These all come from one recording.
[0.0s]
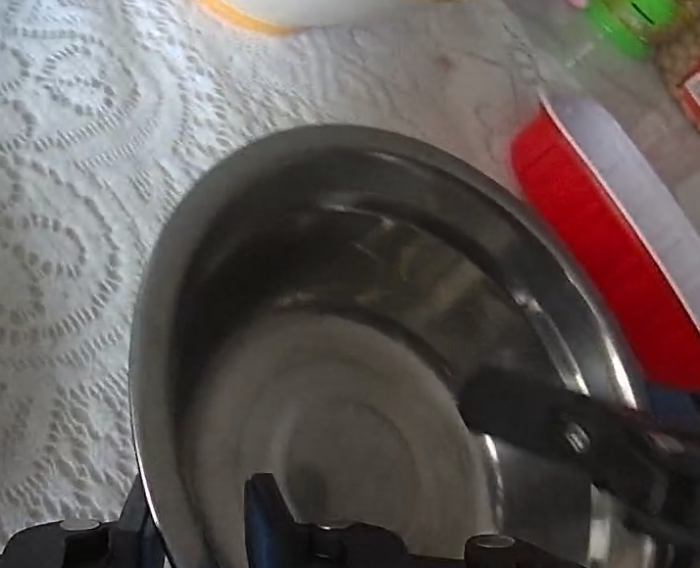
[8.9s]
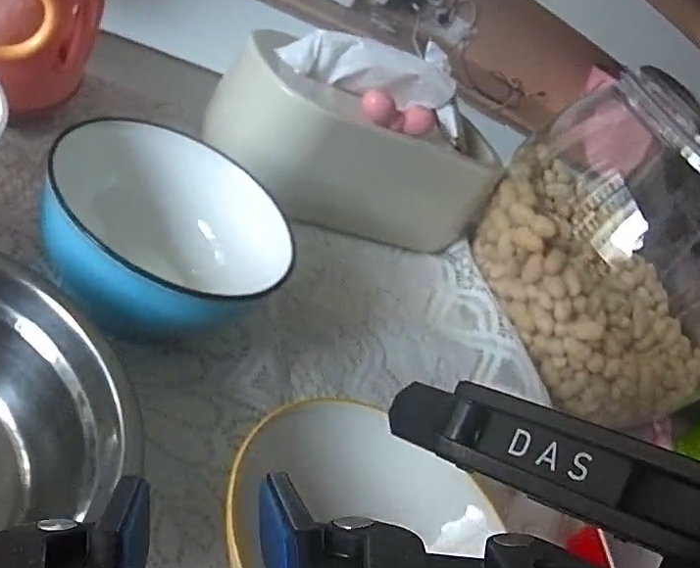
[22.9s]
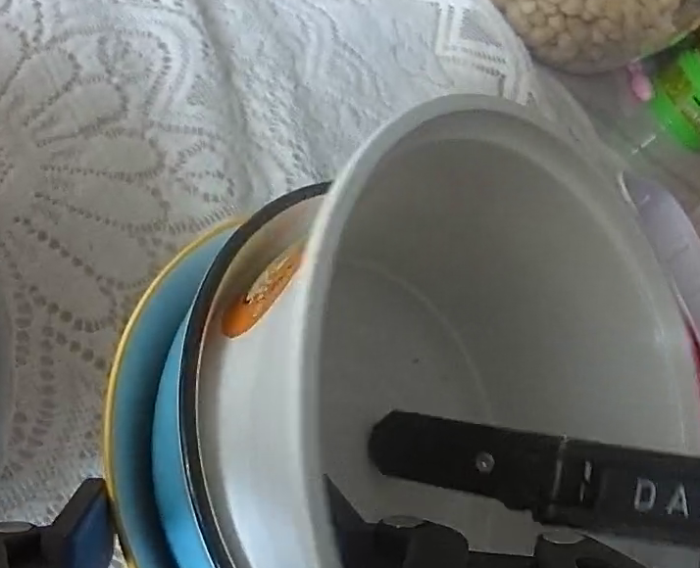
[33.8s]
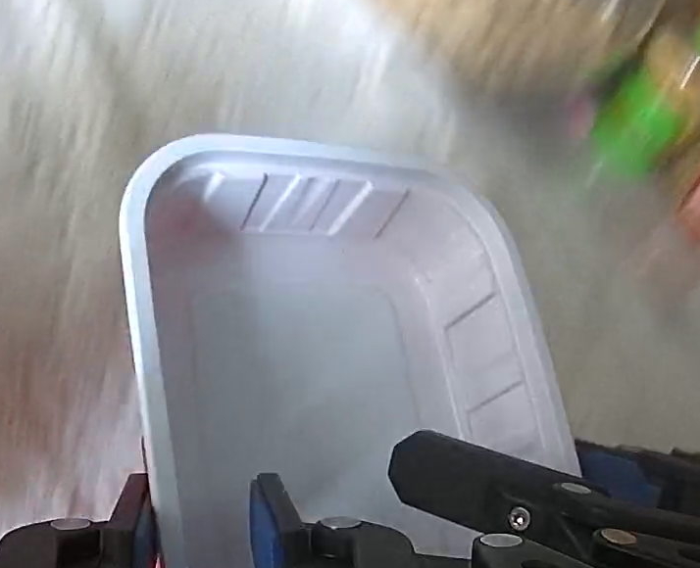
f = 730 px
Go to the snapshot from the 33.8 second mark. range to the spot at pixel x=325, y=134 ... 0.411 m
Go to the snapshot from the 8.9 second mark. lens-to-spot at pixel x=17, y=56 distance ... 0.400 m
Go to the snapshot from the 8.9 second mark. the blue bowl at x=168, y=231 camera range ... 0.423 m
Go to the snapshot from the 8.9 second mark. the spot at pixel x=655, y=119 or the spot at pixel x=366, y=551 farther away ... the spot at pixel x=655, y=119
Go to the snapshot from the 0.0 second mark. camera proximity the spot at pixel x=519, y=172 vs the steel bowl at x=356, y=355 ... the steel bowl at x=356, y=355
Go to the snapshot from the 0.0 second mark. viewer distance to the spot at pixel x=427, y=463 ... 0.201 m
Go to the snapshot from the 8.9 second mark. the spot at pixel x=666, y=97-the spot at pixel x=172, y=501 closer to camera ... the spot at pixel x=172, y=501
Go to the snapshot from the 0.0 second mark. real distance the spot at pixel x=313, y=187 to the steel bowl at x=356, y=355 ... 0.048 m
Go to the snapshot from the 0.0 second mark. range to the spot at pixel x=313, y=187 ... 0.179 m
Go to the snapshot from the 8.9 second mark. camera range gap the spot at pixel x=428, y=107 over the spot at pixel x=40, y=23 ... 0.169 m
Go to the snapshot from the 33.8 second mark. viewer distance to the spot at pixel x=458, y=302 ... 0.199 m
